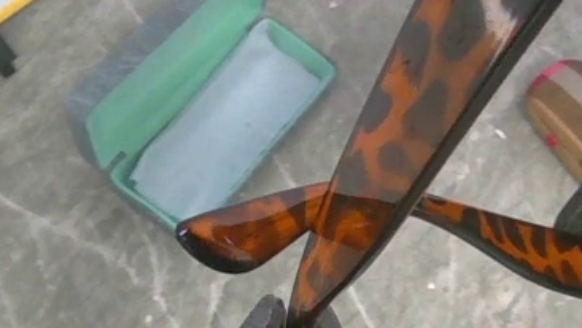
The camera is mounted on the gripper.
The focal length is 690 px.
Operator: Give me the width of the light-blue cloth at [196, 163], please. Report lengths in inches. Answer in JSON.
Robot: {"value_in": 2.2}
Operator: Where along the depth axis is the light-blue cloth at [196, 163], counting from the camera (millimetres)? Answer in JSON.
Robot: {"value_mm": 428}
